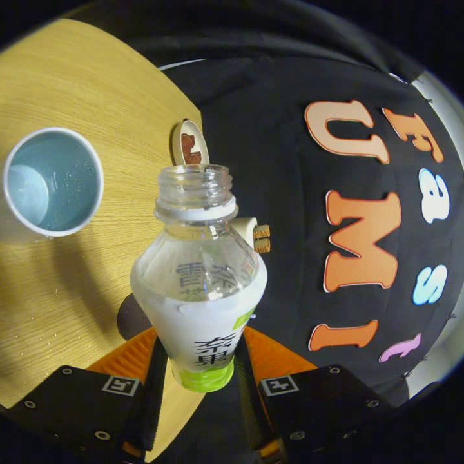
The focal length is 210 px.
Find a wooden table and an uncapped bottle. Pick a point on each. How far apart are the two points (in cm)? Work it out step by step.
Wooden table: pixel (29, 309), depth ≈ 15.9 cm
Uncapped bottle: pixel (200, 283), depth ≈ 7.6 cm
Offset across the image ≈ 19.9 cm
Depth offset = 15.9 - 7.6 = 8.3 cm
Straight-line distance = sqrt(offset across the image^2 + depth offset^2) = sqrt(19.9^2 + 8.3^2) = 21.6 cm
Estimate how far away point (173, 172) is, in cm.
7.4
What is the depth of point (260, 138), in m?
0.601
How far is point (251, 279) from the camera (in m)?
0.081
